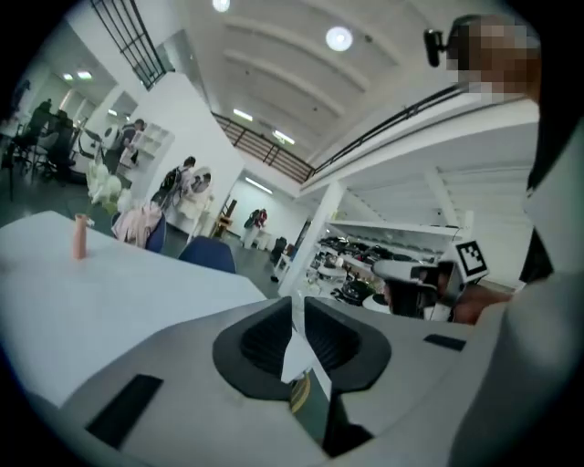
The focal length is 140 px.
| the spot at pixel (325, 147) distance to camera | 537 cm |
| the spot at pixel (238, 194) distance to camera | 515 cm |
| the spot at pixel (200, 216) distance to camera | 234 cm |
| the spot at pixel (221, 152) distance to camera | 257 cm |
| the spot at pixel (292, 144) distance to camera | 716 cm |
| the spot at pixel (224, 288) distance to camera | 62 cm |
